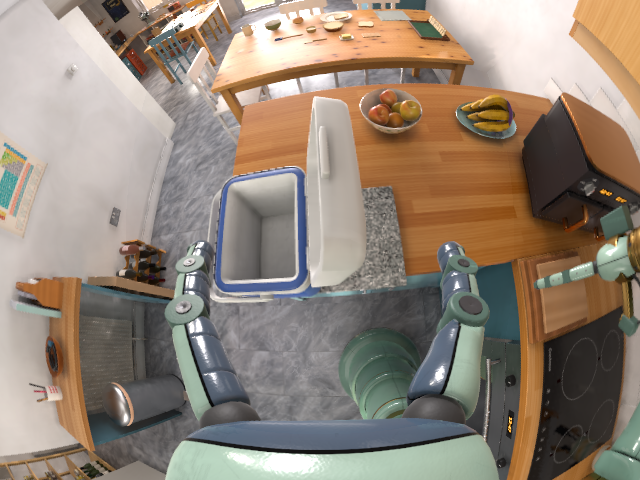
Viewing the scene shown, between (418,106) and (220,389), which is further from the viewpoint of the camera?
(418,106)

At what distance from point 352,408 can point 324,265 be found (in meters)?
1.471

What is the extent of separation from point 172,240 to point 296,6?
2292mm

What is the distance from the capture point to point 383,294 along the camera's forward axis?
4.859 feet

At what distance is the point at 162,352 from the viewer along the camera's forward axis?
1.580 meters

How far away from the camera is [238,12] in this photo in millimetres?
3155

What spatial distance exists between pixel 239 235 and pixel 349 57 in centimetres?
127.9

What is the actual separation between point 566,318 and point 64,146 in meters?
2.684

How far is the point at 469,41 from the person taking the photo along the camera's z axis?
3.982ft

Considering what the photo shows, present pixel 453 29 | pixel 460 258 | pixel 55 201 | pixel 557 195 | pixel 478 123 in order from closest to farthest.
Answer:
pixel 460 258 → pixel 557 195 → pixel 478 123 → pixel 55 201 → pixel 453 29

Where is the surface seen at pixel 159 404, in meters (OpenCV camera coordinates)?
(-1.072, 1.099, 1.149)

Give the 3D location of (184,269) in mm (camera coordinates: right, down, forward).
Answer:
(-44, 10, 72)

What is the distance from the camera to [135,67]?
3.081m

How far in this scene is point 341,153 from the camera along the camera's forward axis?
0.278 meters

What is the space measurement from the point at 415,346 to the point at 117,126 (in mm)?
2759

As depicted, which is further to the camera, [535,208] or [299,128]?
[299,128]

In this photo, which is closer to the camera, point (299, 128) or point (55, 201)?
point (299, 128)

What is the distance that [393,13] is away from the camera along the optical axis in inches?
52.45

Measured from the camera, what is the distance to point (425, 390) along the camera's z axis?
0.128ft

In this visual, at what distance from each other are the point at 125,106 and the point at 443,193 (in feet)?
8.214

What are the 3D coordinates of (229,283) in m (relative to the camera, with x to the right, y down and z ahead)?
(-0.174, 0.084, 0.450)

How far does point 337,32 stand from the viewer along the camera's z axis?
1.294 meters

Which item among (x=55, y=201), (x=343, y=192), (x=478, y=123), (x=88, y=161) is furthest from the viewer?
(x=88, y=161)
